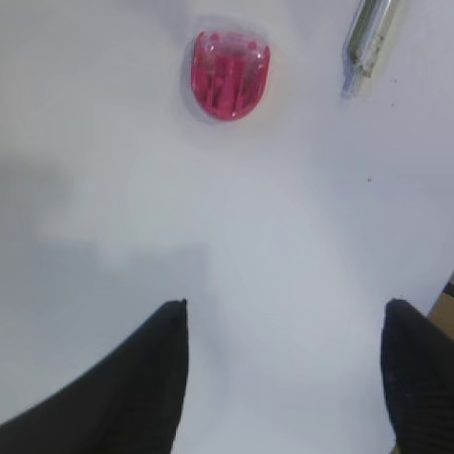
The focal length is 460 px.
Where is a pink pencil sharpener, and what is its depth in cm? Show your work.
Position in the image: (231, 61)
Edges: (224, 120), (234, 32)
Size in pixels = sqrt((234 - 224)^2 + (120 - 32)^2) = 89 px
Physical size: about 4.5 cm
Depth = focal length * physical size / size in pixels = 460 * 4.5 / 89 = 23.3 cm
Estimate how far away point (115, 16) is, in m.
0.231
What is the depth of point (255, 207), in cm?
25.5
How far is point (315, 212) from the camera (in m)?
0.256
